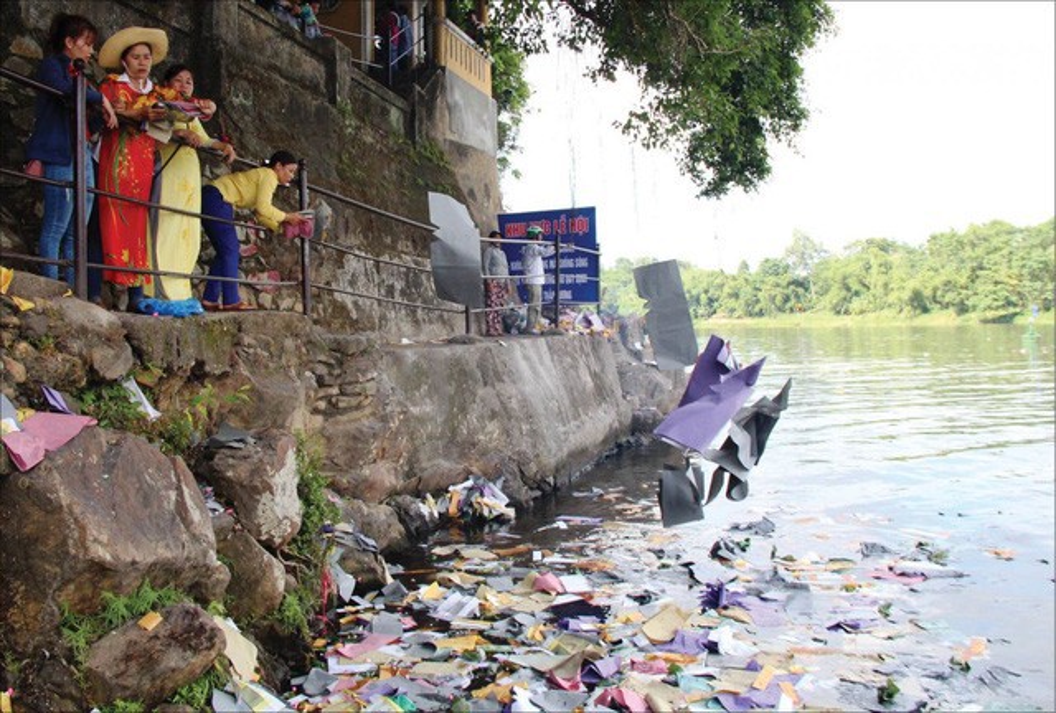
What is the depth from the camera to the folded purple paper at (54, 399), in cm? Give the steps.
Edge pixels: (44, 384), (63, 413)
Physical size parallel to the image plane ~ 11.5 cm
Size in the image = sqrt((63 - 44)**2 + (413 - 384)**2) = 35 px
Focal length ~ 870 px
Depth = focal length * physical size / size in the image = 870 * 11.5 / 35 = 285.9 cm
